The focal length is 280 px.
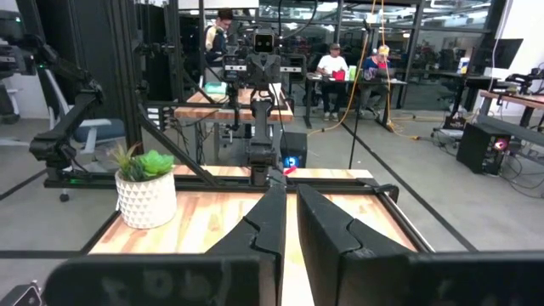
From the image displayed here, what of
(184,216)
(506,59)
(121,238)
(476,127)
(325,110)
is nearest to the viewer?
(121,238)

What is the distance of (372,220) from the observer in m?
0.733

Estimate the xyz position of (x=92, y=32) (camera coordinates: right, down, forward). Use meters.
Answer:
(-1.424, -0.965, 2.179)

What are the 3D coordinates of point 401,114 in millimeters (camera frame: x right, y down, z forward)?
(2262, -680, 4751)

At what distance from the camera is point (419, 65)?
4.256 meters

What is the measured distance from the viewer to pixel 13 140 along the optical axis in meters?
3.045

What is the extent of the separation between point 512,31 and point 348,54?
1994 millimetres

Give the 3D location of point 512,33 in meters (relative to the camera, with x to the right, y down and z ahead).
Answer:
(3.004, -1.494, 3.402)

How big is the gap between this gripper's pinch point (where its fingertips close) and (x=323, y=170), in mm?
894

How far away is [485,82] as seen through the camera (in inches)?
133.14

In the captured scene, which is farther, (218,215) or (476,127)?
(476,127)

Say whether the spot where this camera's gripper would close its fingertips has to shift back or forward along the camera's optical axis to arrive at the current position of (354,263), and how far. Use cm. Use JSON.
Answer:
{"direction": "back", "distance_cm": 5.4}

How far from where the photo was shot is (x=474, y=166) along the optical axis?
296.7 cm

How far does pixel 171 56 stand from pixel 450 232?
2.483m

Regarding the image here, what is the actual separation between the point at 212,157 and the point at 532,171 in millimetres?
3404

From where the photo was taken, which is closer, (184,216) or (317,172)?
(184,216)

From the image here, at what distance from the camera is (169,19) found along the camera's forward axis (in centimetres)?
206.6

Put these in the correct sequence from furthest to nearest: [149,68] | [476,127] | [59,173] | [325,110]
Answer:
[325,110]
[476,127]
[149,68]
[59,173]

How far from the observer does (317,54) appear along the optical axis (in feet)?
13.814

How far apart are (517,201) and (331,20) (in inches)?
124.21

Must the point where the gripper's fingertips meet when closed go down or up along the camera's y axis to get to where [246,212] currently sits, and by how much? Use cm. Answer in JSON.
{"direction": "down", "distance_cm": 14.1}

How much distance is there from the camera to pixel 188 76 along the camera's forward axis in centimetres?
209.3

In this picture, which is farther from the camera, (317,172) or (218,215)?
(317,172)

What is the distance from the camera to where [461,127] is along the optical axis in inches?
149.30

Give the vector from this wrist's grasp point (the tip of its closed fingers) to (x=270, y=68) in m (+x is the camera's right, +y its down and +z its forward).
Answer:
(-0.011, -0.197, 0.468)

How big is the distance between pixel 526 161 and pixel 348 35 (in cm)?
272.1

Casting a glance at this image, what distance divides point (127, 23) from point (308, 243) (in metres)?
0.771
